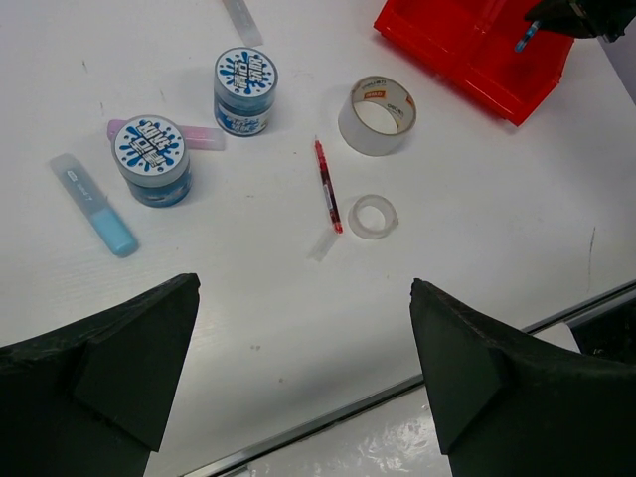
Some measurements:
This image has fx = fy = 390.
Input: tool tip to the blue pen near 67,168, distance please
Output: approximately 341mm
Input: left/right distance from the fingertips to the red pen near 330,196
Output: right by 18mm
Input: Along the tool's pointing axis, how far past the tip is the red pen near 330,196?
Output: approximately 241mm
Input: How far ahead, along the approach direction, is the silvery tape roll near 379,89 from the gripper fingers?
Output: approximately 372mm
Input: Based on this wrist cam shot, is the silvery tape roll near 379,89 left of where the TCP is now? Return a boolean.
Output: false
